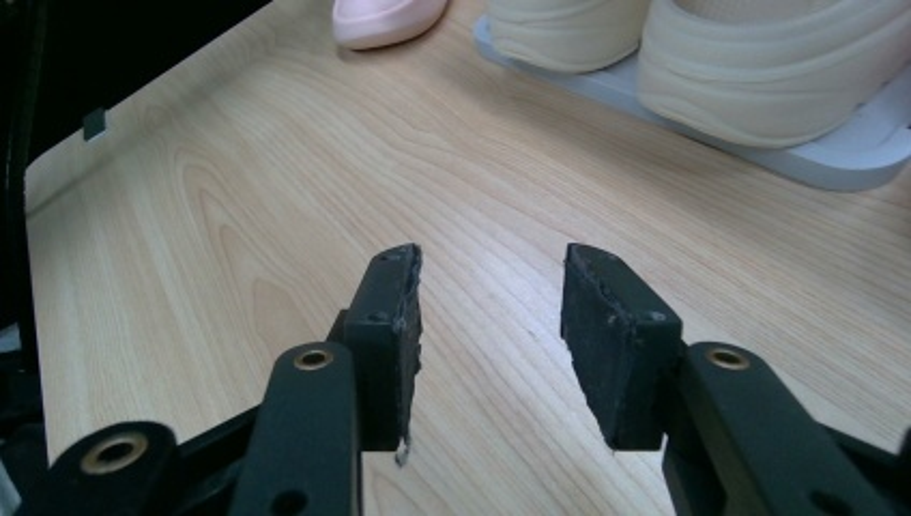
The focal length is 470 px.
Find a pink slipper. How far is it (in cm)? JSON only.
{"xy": [374, 24], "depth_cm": 32.3}
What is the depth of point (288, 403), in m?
0.062
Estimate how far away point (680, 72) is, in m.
0.179
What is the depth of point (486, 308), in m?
0.201
